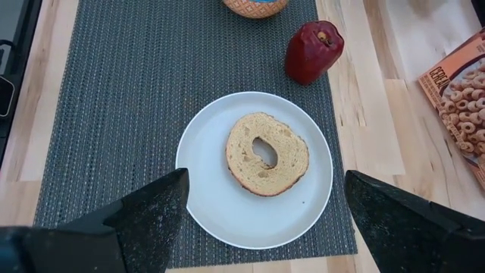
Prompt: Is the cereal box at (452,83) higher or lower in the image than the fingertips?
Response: higher

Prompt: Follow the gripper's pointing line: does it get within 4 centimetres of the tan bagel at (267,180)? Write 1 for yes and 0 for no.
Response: 0

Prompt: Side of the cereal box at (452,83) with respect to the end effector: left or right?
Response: right

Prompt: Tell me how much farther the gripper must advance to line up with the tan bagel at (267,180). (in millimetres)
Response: 156 millimetres

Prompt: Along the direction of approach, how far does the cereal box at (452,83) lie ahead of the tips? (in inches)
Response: 10.1 inches

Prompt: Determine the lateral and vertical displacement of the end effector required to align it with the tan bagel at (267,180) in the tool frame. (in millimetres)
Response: 15 millimetres to the right; 92 millimetres down

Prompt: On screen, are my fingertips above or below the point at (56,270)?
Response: above

